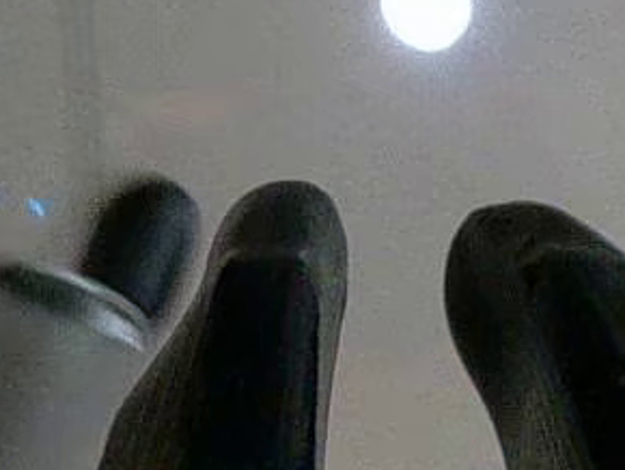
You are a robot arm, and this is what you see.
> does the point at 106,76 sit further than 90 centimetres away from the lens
no
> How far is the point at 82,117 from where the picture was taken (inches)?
About 23.9 inches.
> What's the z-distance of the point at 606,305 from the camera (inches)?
2.8 inches or so.
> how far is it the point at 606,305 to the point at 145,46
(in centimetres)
I get 57.5 centimetres.
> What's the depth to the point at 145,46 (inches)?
24.1 inches or so.
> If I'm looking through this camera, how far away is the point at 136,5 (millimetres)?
Maybe 607 millimetres.
